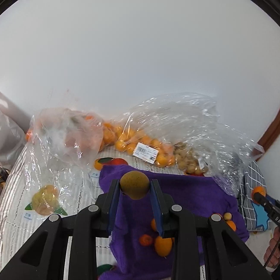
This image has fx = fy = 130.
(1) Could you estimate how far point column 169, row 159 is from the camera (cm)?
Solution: It's about 34.3 cm away.
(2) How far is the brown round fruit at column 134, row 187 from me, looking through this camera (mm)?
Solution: The brown round fruit at column 134, row 187 sits about 109 mm away.
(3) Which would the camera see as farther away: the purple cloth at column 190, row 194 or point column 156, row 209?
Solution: The purple cloth at column 190, row 194 is deeper.
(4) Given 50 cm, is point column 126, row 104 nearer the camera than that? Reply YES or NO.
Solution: YES.
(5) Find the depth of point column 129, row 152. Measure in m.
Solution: Depth: 0.338 m.
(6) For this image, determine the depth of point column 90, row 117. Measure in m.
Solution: Its depth is about 0.326 m.
